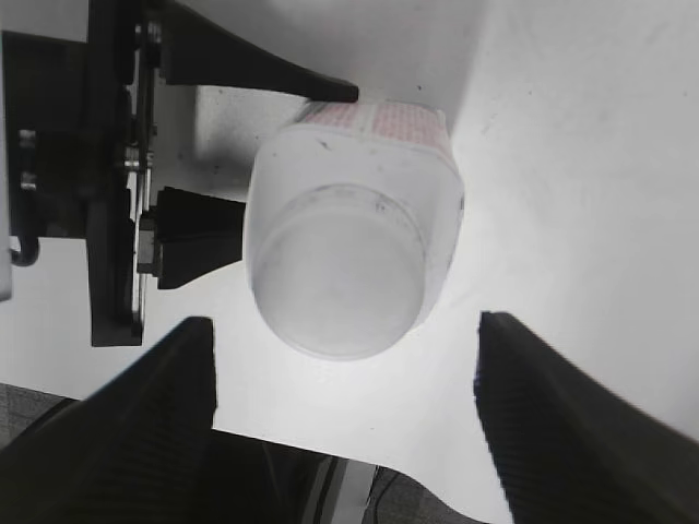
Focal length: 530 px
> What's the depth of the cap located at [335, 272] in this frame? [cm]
Around 11.6 cm
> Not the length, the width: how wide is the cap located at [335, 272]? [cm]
Around 3.7 cm
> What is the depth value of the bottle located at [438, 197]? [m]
Around 0.134 m
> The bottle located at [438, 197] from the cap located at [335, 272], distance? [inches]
Around 1.4 in
